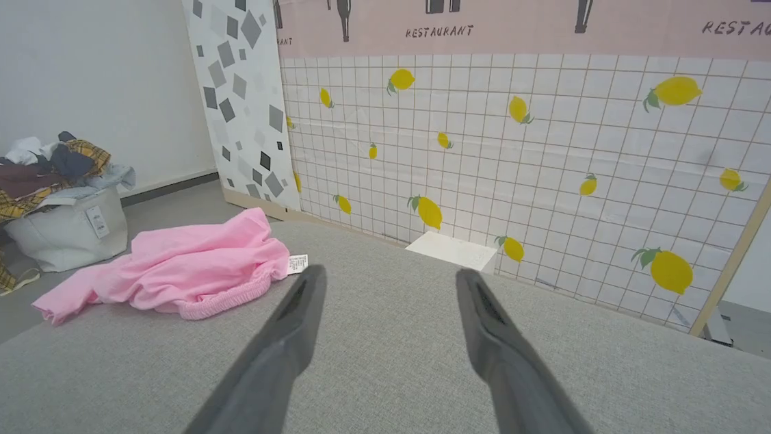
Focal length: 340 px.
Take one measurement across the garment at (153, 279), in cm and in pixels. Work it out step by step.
Real span: about 30.5 cm
Endpoints: (33, 305), (288, 250)
Span in pixels = sqrt((288 - 33)^2 + (305 - 250)^2) = 261 px
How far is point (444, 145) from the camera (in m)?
0.900
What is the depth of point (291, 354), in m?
0.084
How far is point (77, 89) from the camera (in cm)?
141.9
